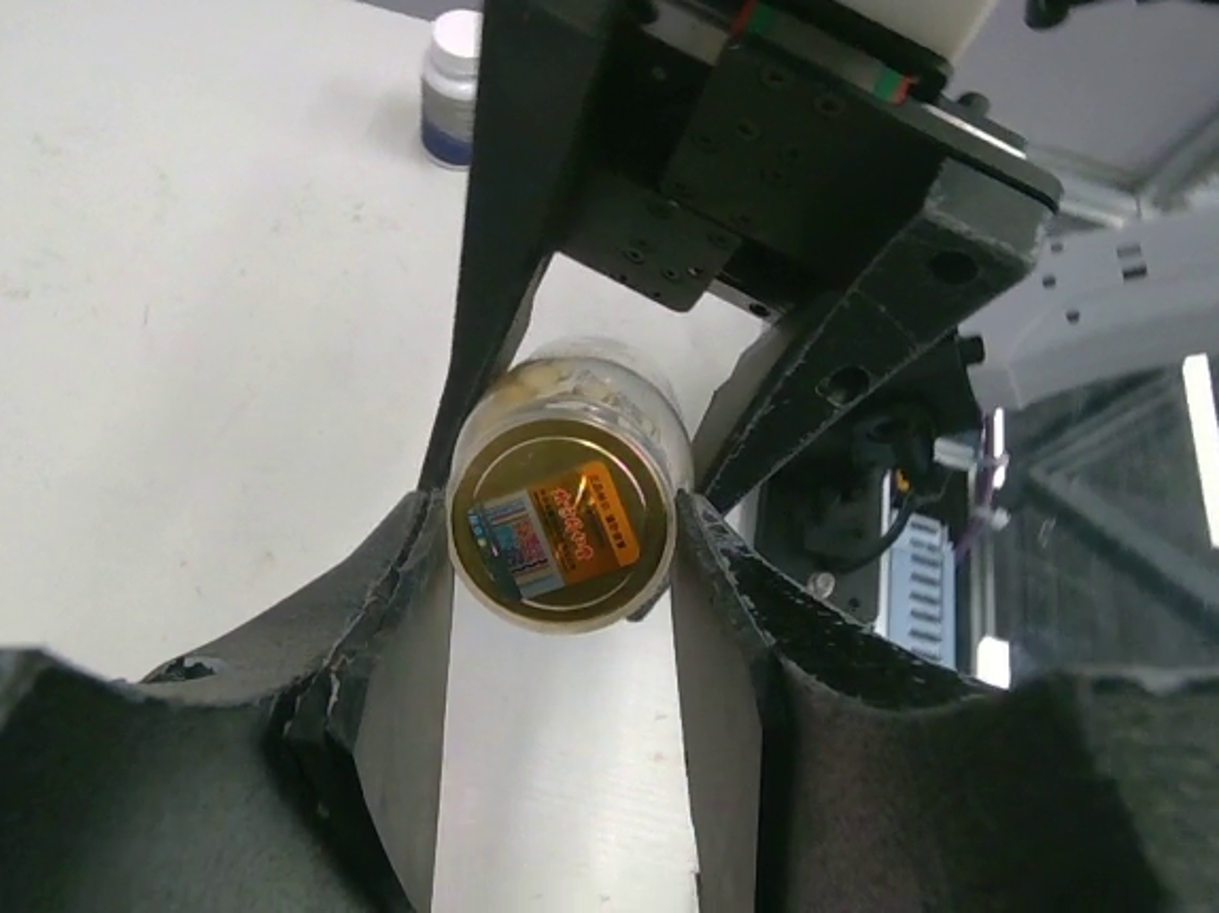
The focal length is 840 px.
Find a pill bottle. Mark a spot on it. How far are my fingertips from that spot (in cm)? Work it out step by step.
Where the fingertips would meet: pixel (568, 513), depth ≈ 14.9 cm
Pill bottle: pixel (455, 32), depth ≈ 46.8 cm
Forward = object depth - fingertip depth = 46.8 - 14.9 = 31.9 cm
Right of the fingertips ≈ -6.3 cm
Down from the fingertips ≈ -23.2 cm
Distance = sqrt(forward^2 + right^2 + down^2) = sqrt(31.9^2 + (-6.3)^2 + (-23.2)^2) = 39.9 cm
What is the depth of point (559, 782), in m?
0.387
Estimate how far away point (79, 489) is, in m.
0.409
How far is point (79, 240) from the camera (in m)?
0.469
